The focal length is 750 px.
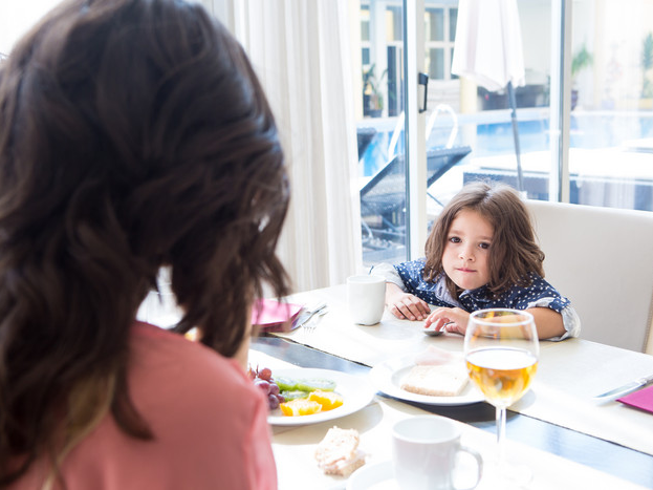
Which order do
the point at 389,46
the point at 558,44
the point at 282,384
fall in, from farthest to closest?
the point at 558,44 → the point at 389,46 → the point at 282,384

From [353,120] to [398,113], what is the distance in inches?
23.0

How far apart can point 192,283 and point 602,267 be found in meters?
1.41

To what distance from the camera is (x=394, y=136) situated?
3617 mm

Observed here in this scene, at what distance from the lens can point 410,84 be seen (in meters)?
3.52

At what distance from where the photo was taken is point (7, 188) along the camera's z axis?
535 mm

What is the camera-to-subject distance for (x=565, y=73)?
4331 mm

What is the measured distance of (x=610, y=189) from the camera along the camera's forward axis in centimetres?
482

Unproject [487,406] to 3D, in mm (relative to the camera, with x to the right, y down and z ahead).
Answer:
(240, 240, 1113)

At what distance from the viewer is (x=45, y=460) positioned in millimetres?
519

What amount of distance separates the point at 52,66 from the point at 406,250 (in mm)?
3245

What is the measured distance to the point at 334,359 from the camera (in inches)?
53.7

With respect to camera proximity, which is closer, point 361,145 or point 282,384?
point 282,384

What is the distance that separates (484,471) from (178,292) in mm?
484

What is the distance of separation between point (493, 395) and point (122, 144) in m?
0.58

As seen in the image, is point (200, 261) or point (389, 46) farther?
point (389, 46)

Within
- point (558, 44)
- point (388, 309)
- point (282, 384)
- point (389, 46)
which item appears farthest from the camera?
point (558, 44)

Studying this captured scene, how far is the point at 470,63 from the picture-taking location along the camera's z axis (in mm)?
3791

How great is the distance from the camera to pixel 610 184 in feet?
15.8

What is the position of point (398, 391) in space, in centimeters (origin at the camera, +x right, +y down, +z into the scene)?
(11, 22, 114)

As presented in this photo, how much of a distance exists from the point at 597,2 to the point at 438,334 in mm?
3711

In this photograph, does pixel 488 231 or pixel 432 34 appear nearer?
pixel 488 231

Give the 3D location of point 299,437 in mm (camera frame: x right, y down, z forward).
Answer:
(-37, 260, 1015)
